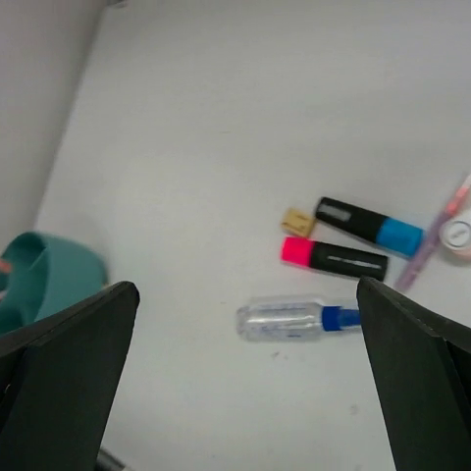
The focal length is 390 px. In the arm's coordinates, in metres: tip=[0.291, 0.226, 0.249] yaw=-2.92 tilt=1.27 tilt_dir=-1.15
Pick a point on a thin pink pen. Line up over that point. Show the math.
Thin pink pen: at (431, 242)
Where the gripper would land: (395, 333)
Gap right in the image ~ 0.040 m
Gap up in the image ~ 0.073 m
Image right, in the arm's axes = (cos(yaw), sin(yaw)) = (cos(-2.92), sin(-2.92)) = (-0.976, -0.220)
Image up, in the arm's axes = (-sin(yaw), cos(yaw)) = (0.220, -0.976)
Move = gap right * image right + gap up * image up = 0.040 * (-0.976, -0.220) + 0.073 * (0.220, -0.976) = (-0.023, -0.080) m
Target = tip + move = (0.291, 0.226) + (-0.023, -0.080) = (0.268, 0.146) m
Distance to move = sqrt((-0.023)**2 + (-0.080)**2) = 0.083 m
Lined up before the move (within 0.02 m)? 0.083 >= 0.02, so no
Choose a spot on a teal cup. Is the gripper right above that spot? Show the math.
Teal cup: at (56, 272)
Where the gripper would land: (395, 333)
Gap right in the image ~ -0.371 m
Gap up in the image ~ 0.088 m
Image right, in the arm's axes = (cos(yaw), sin(yaw)) = (cos(-2.92), sin(-2.92)) = (-0.976, -0.220)
Image up, in the arm's axes = (-sin(yaw), cos(yaw)) = (0.220, -0.976)
Move = gap right * image right + gap up * image up = -0.371 * (-0.976, -0.220) + 0.088 * (0.220, -0.976) = (0.381, -0.004) m
Target = tip + move = (0.291, 0.226) + (0.381, -0.004) = (0.672, 0.222) m
Distance to move = sqrt(0.381**2 + (-0.004)**2) = 0.381 m
Lined up (within 0.02 m)? 0.381 >= 0.02, so no
